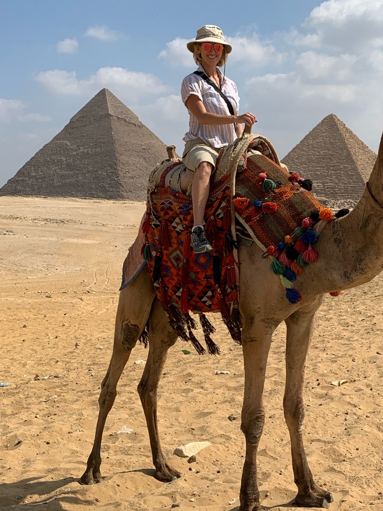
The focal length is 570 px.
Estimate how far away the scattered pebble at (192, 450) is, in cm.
455.1
